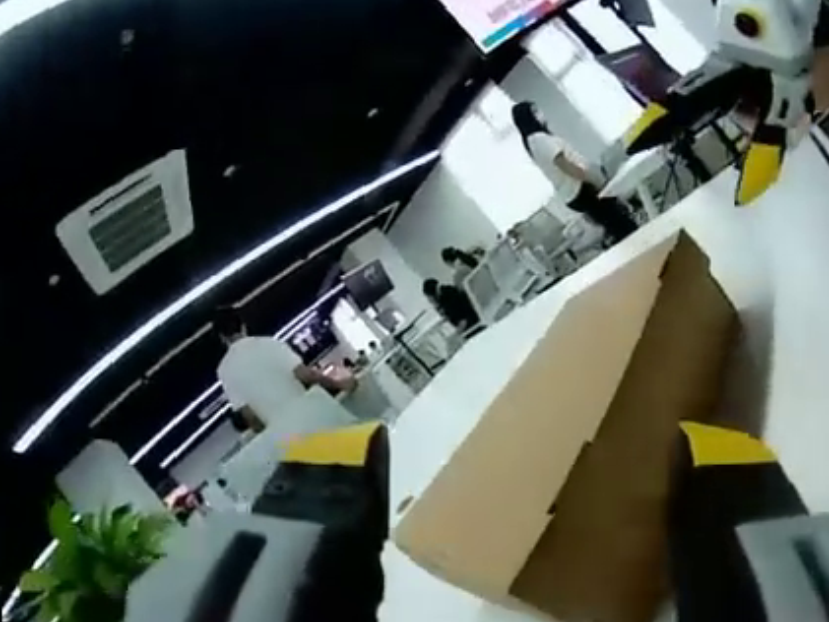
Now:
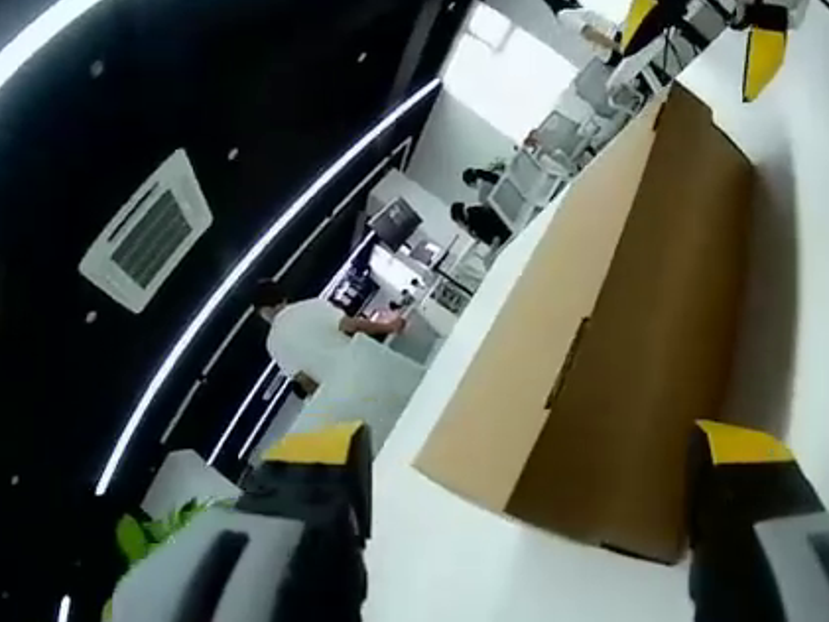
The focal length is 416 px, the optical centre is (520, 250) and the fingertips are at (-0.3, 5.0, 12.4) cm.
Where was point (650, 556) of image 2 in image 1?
out of view
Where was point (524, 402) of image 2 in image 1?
[522, 501]
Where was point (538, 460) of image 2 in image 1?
[535, 558]
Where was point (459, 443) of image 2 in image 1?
[444, 526]
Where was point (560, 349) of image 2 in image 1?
[561, 463]
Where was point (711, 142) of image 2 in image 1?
[706, 292]
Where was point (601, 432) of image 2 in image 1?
[589, 530]
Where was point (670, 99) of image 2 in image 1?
[676, 248]
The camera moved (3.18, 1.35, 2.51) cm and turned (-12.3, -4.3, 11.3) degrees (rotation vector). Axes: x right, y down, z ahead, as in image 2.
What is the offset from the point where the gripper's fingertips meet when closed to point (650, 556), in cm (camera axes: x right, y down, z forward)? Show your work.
In image 1: out of view, so can't triangulate
Estimated depth ~ 13.3 cm
Right of the camera ~ 5.4 cm
Down from the camera ~ 12.8 cm
Offset = (right, down, depth) - fingertips = (5.4, 12.8, 13.3) - (-0.3, 5.0, 12.4) = (5.7, 7.8, 0.9) cm
Would closing now pinch that exact spot? no
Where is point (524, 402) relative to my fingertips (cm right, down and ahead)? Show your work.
In image 1: (522, 501)
Lens distortion: too large to triangulate
Estimated depth ~ 16.4 cm
Right of the camera ~ 0.2 cm
Down from the camera ~ 6.3 cm
Offset = (right, down, depth) - fingertips = (0.2, 6.3, 16.4) - (-0.3, 5.0, 12.4) = (0.5, 1.3, 4.0) cm
Would closing now pinch that exact spot? no
